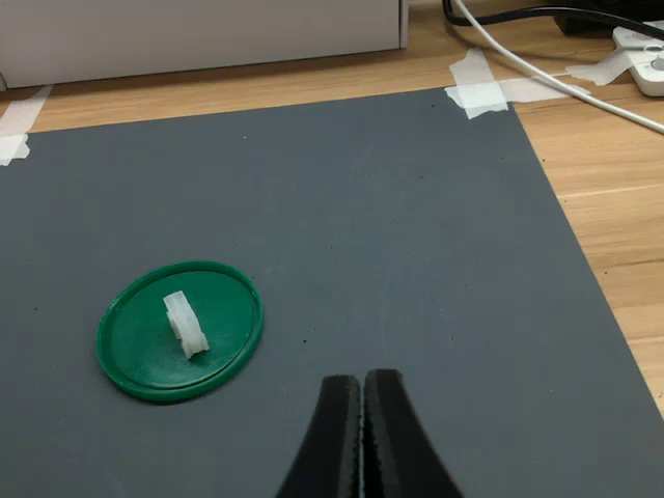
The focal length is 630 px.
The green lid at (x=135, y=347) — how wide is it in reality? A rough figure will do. 86 mm
